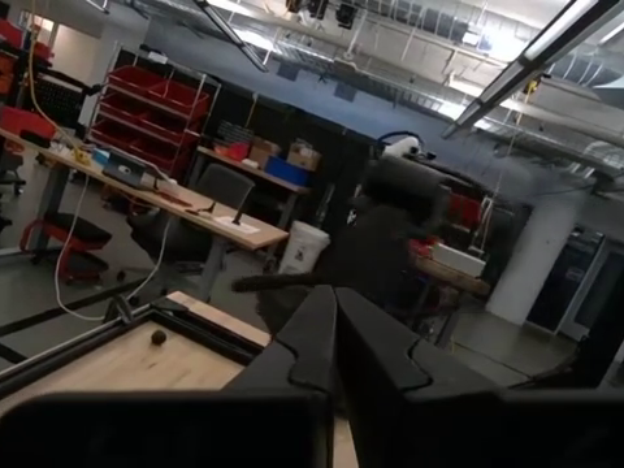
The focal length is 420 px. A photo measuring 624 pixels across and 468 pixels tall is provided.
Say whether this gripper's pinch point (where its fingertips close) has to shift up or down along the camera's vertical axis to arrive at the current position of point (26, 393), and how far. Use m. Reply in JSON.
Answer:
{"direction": "down", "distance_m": 0.179}

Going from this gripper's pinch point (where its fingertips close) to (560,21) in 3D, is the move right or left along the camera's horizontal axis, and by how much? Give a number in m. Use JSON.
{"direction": "right", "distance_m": 1.250}

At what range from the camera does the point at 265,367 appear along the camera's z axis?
0.214 ft

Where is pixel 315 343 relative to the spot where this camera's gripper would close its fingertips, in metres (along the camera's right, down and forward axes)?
(-0.006, -0.001, -0.036)

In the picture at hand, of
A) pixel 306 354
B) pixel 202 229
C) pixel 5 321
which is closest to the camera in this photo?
pixel 306 354

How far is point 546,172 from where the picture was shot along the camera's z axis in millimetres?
5023

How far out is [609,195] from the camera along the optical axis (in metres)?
4.946

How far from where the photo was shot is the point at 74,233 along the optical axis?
2853mm

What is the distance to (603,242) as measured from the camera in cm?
494.3

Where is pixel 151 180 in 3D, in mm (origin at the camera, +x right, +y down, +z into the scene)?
(-949, -318, 2447)

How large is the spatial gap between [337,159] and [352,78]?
99.3cm

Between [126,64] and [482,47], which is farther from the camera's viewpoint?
[126,64]

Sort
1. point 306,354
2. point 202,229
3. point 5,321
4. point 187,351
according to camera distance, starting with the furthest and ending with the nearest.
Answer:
point 202,229 > point 5,321 > point 187,351 > point 306,354

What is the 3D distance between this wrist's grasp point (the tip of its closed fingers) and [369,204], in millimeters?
291

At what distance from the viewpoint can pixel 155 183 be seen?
8.157ft

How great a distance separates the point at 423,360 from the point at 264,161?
477.4 centimetres

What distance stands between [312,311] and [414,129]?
17.336ft

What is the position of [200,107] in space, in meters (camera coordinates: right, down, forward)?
(-1.276, -1.450, 4.772)

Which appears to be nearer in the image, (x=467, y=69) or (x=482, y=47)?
(x=482, y=47)

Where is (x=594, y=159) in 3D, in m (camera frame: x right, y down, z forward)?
(2.811, -0.744, 4.262)

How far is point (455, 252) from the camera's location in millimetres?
2397

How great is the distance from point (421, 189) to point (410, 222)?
3.3cm

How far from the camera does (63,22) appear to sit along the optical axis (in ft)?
15.855

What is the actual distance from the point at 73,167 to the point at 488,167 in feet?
14.504

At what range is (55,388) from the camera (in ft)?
1.747

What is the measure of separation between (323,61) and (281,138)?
3.305 feet

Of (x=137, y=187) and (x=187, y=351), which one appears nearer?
(x=187, y=351)
